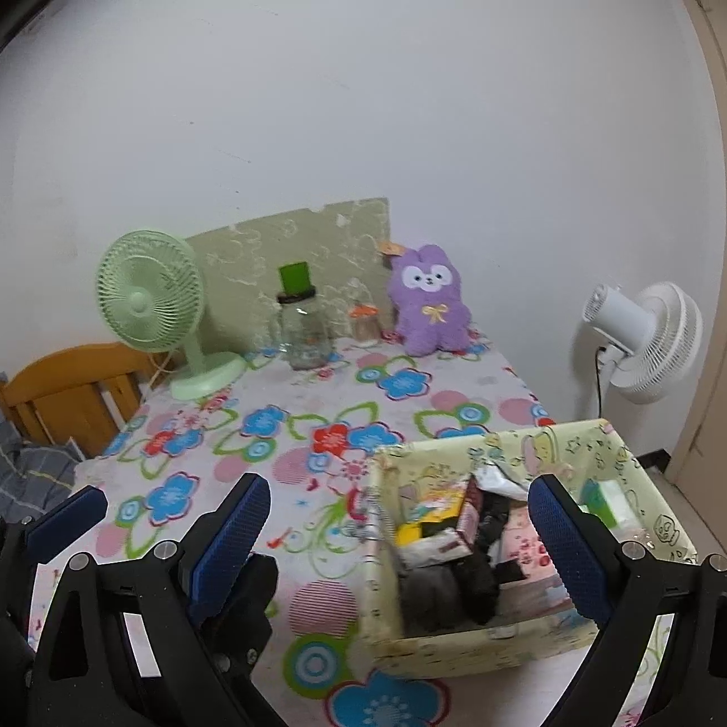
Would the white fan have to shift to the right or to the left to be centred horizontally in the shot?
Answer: left
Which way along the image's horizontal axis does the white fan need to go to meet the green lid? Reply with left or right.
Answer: left
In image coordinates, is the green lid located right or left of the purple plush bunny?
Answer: left
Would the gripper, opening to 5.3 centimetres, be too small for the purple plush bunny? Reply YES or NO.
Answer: YES
